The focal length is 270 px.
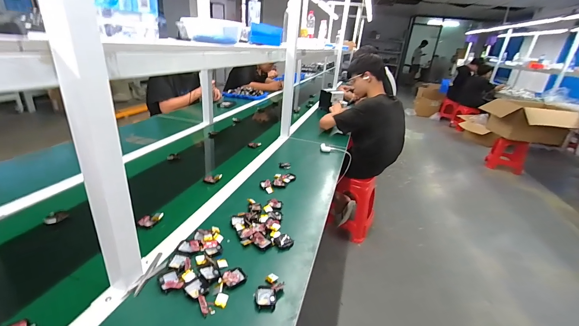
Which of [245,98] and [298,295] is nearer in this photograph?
[298,295]

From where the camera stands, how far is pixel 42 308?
447 millimetres

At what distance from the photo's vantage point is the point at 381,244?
62.62 inches

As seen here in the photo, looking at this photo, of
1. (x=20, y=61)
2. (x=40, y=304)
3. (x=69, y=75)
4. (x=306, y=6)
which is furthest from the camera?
(x=306, y=6)

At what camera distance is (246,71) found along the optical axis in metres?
2.271

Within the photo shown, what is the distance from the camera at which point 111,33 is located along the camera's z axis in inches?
17.80

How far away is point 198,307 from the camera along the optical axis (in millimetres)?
466

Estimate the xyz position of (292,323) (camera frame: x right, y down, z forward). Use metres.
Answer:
(0.005, 0.270, 0.453)

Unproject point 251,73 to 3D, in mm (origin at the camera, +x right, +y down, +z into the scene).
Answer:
(-328, -768, 2305)

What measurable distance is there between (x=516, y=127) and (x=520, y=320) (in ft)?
5.215

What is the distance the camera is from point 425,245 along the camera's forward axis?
4.871ft

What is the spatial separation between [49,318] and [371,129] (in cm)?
136.7

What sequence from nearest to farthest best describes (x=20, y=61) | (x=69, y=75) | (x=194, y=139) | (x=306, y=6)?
(x=20, y=61)
(x=69, y=75)
(x=194, y=139)
(x=306, y=6)

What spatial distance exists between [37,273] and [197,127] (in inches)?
32.42

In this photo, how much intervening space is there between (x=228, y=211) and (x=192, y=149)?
84.1 centimetres

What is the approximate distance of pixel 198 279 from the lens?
515 millimetres

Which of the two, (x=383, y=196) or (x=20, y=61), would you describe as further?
(x=383, y=196)

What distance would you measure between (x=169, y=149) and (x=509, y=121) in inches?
99.74

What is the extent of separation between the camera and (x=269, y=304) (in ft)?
1.579

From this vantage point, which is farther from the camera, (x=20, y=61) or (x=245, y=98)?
(x=245, y=98)

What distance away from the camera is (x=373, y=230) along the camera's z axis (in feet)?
5.554

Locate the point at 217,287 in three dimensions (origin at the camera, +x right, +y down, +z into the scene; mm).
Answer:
(-134, 232, 501)

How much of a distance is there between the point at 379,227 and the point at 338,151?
759mm
